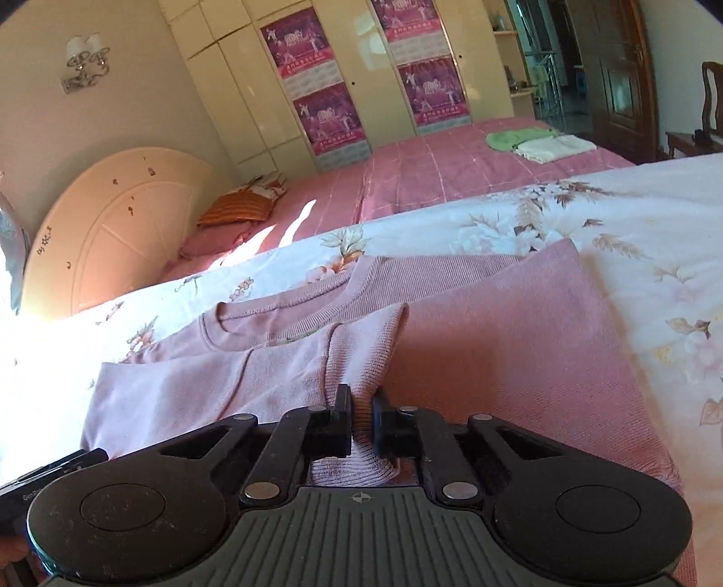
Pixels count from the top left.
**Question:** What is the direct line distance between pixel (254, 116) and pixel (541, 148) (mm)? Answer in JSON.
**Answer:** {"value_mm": 1967}

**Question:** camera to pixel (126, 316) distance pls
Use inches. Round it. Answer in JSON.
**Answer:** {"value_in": 18}

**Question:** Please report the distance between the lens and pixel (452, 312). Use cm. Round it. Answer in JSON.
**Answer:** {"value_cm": 23}

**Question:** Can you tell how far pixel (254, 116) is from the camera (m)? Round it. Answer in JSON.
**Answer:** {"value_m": 2.07}

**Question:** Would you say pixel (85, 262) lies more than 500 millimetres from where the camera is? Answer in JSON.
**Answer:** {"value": true}

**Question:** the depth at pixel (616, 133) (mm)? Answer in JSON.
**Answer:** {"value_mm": 2102}

